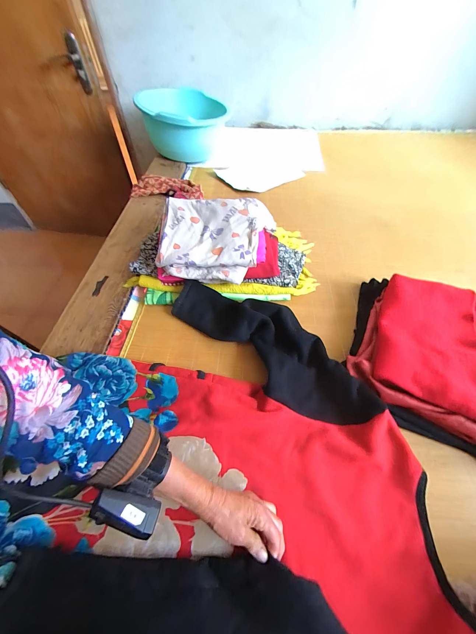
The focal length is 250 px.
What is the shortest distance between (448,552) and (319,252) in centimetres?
65.6

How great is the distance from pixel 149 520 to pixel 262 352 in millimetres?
320

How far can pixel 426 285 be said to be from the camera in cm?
54.6

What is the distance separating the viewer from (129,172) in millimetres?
1499

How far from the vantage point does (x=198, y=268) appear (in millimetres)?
554

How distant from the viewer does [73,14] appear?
39.26 inches

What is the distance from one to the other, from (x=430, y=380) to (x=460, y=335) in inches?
5.17

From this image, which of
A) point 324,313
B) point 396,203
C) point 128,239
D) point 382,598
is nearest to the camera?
point 382,598

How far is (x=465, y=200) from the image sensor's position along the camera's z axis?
84.7 centimetres

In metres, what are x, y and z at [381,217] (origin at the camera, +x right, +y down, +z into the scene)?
(0.466, -0.322, 0.799)

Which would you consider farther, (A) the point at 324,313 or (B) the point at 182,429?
(A) the point at 324,313

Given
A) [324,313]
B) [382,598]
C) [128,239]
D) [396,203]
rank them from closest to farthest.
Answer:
[382,598] → [324,313] → [128,239] → [396,203]

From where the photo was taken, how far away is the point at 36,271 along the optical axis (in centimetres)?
161.7

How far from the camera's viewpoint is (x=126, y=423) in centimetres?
29.1

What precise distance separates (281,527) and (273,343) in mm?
290

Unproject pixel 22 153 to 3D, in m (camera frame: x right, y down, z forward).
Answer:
(-1.187, -0.902, 1.358)

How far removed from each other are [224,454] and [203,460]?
0.117ft

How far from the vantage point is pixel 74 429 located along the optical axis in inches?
9.96

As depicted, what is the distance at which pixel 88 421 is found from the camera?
26.1cm

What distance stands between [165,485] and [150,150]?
5.078ft

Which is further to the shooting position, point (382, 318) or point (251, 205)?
point (251, 205)

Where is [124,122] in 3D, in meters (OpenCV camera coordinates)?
(-0.591, -1.014, 1.286)

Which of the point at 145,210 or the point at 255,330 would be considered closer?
the point at 255,330
